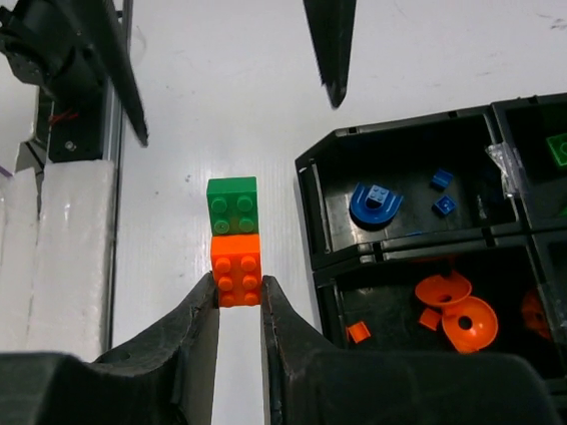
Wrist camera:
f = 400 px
<question>If this photo were flipped top to bottom, would the tiny blue brick at <445, 205> appear to the right or left of the orange brick at <233, 252>? Return JSON.</question>
<answer>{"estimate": "right"}</answer>
<question>If the tiny blue brick at <445, 205> were exchanged with the orange brick at <233, 252>, would the tiny blue brick at <445, 205> have to travel leftward in the camera's view? Return JSON.</question>
<answer>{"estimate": "yes"}</answer>
<question>Suppose you list the objects from nearest to farthest relative to the camera. Is the tiny blue brick at <445, 205> listed earlier than the orange brick at <233, 252>? Return JSON.</question>
<answer>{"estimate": "no"}</answer>
<question>If a lamp at the camera lit two equally pale objects, which would get more light, the orange brick at <233, 252> or the tiny blue brick at <445, 205>? Return JSON.</question>
<answer>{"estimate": "the orange brick"}</answer>
